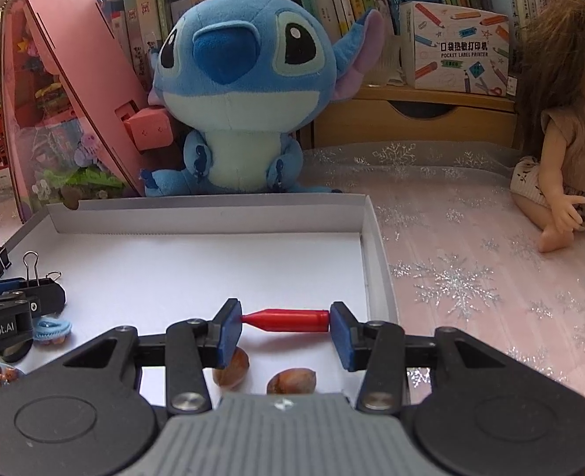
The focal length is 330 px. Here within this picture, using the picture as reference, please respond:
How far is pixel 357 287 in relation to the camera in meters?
0.197

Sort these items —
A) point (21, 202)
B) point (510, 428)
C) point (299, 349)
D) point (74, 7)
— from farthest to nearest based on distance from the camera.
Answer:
1. point (21, 202)
2. point (74, 7)
3. point (299, 349)
4. point (510, 428)

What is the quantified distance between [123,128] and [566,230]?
0.385 m

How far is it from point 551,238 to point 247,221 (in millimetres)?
243

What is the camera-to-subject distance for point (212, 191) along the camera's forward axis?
0.249 metres

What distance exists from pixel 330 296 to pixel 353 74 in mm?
192

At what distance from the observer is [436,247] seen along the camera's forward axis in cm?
22.5

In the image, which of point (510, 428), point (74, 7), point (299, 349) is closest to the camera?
point (510, 428)

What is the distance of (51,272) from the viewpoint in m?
0.220

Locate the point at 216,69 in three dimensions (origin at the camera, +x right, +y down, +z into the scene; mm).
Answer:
(-50, -112, 193)

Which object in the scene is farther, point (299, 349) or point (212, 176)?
point (212, 176)

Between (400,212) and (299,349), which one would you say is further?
(400,212)

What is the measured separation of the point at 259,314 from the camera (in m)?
0.159

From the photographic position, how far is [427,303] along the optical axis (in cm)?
18.4

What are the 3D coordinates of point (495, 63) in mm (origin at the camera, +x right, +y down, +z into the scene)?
(222, -186, 267)

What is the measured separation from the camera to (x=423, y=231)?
0.788ft

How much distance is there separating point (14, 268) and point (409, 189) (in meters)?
0.367

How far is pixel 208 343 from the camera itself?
0.092 metres

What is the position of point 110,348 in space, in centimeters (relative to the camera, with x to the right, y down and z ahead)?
(-5.0, 3.1, 7.6)

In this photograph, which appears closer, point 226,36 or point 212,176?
point 226,36

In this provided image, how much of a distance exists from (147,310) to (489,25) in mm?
409

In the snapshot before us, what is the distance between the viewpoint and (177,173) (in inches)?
9.80

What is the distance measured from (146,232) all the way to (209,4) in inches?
7.45
